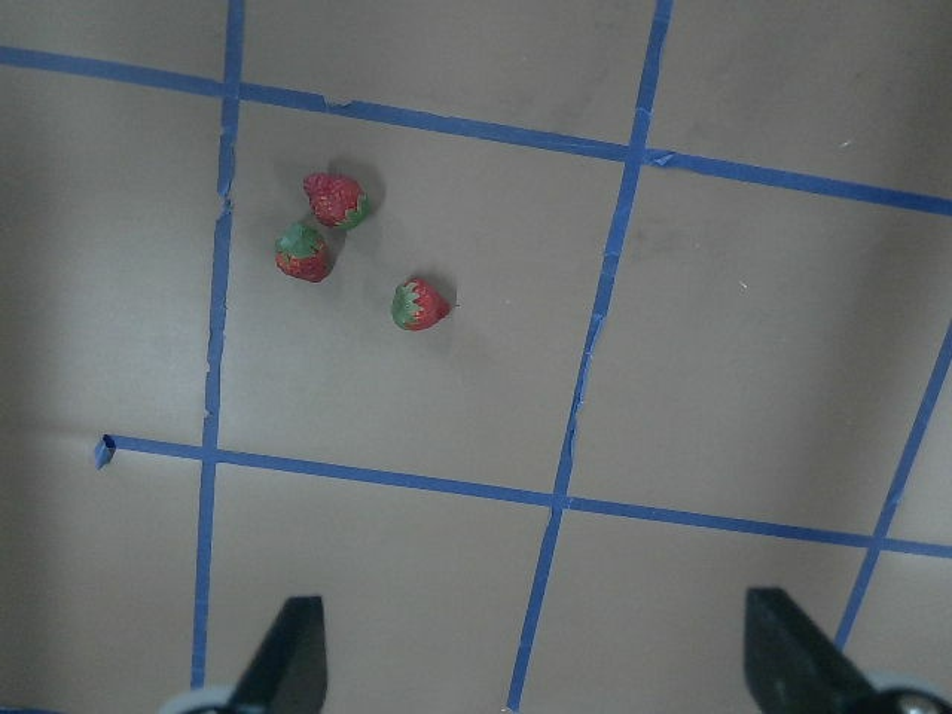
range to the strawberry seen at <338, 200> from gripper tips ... 11.5 inches
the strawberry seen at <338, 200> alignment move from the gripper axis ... left: 3.7 inches, then up: 4.9 inches
